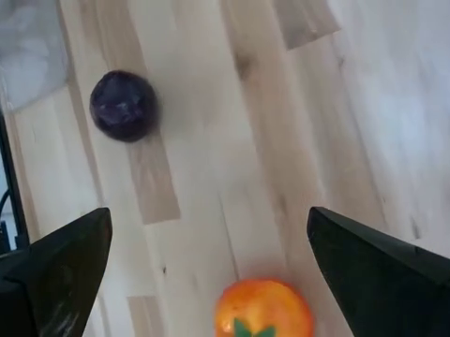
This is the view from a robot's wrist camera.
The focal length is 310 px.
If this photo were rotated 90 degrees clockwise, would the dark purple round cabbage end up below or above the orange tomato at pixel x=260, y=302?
Above.
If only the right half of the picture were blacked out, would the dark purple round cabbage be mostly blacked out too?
No.
